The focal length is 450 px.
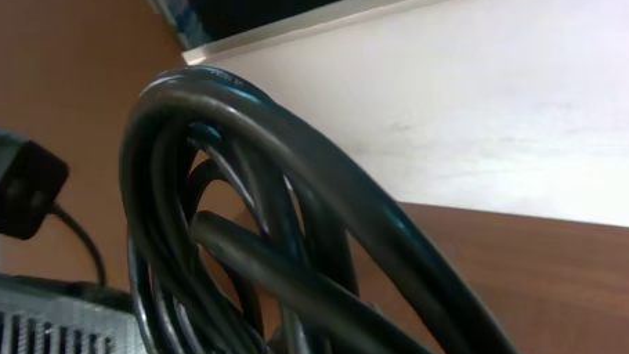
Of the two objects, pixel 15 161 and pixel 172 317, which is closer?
pixel 172 317

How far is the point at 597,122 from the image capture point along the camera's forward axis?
20.98 inches

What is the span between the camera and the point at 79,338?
157mm

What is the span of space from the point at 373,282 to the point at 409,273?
27.26 inches

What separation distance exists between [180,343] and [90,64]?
91.8 cm

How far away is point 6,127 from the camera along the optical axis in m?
0.819

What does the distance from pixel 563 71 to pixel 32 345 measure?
0.570 meters

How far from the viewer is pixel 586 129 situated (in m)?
0.548

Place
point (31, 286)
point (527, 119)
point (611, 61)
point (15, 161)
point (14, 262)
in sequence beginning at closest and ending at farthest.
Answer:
point (31, 286) < point (15, 161) < point (611, 61) < point (527, 119) < point (14, 262)

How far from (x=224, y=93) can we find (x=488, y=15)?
54.7 centimetres

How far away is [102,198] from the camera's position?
94.2cm

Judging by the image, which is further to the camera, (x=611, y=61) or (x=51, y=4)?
(x=51, y=4)

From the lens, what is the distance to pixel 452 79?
631 mm

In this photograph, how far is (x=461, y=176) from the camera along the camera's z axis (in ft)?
2.417

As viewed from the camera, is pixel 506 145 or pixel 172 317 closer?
pixel 172 317

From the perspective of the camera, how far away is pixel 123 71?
0.957 metres

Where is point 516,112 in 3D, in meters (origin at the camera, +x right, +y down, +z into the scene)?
(0.275, -0.088, 0.597)

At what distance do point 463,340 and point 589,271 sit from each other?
2.013 feet

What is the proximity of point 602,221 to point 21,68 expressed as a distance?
0.998 metres

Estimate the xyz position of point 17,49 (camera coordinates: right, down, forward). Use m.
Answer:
(-0.534, -0.230, 0.824)

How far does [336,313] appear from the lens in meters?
0.071

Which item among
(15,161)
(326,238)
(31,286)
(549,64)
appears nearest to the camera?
(326,238)

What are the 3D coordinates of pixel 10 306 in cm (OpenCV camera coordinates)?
(-10.3, 4.4, 15.6)
